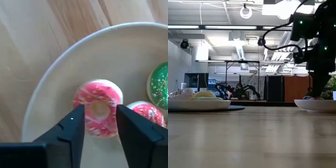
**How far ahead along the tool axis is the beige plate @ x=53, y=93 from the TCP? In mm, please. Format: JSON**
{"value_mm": 22}

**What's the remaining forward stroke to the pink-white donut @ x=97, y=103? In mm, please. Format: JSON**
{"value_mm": 18}

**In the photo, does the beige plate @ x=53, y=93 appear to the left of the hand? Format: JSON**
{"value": true}

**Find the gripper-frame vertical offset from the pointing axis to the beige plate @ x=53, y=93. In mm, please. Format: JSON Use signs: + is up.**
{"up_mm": 3}

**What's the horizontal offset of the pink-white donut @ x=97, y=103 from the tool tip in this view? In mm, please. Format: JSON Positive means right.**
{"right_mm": -3}

